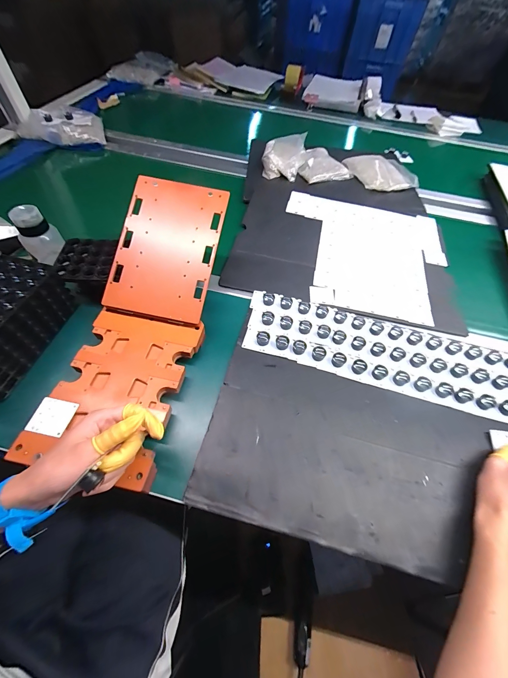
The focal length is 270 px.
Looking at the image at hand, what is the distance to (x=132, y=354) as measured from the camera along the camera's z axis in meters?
0.41

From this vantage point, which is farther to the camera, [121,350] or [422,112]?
[422,112]

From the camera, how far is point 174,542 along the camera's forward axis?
426 millimetres

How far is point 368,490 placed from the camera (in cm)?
35.4

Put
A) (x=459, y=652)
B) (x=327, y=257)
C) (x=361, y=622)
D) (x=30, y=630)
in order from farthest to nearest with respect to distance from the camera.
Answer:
(x=361, y=622) → (x=327, y=257) → (x=30, y=630) → (x=459, y=652)

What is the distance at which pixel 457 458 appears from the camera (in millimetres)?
378

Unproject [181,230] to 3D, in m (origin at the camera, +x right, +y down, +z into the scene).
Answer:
(-0.122, -0.181, 0.455)

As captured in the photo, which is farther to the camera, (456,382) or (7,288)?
(456,382)

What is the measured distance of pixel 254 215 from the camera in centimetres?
66.6

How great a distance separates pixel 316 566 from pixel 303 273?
0.71 m

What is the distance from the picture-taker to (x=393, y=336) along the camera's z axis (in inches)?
19.19

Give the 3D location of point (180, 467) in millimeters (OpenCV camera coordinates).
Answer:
(-97, 171, 360)

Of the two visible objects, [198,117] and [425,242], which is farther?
[198,117]

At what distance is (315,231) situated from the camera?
653mm

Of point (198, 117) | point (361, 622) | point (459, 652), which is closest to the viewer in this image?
point (459, 652)

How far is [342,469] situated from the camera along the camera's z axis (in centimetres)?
35.8

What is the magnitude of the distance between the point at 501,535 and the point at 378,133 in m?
1.37

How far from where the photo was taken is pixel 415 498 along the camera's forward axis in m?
0.35

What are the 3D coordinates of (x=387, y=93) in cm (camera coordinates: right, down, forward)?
(99.1, -182.4, 201.7)

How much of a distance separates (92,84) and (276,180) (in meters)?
0.92

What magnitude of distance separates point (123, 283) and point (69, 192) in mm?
678

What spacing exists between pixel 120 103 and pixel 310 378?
4.130ft

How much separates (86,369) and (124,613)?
33.3 cm
